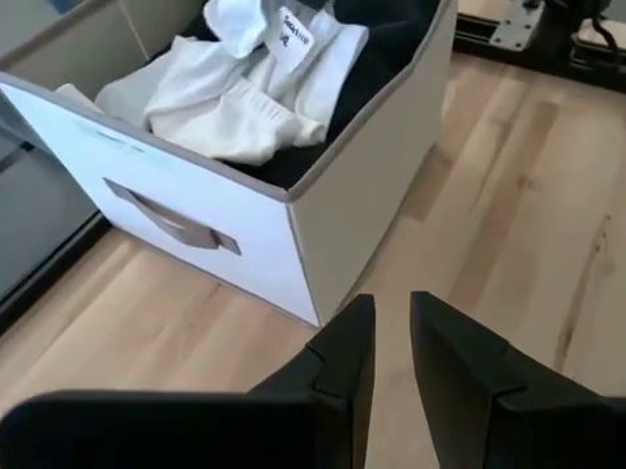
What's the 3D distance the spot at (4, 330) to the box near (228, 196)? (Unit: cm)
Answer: 32.7 centimeters
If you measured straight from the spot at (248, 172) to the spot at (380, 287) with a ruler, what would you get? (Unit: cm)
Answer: 18.5 centimeters
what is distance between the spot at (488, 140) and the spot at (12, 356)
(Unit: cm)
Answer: 57.4 centimeters
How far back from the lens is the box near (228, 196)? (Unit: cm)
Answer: 27.6 centimeters
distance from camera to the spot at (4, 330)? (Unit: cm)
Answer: 44.4 centimeters
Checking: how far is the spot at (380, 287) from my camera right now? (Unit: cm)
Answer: 42.6 centimeters
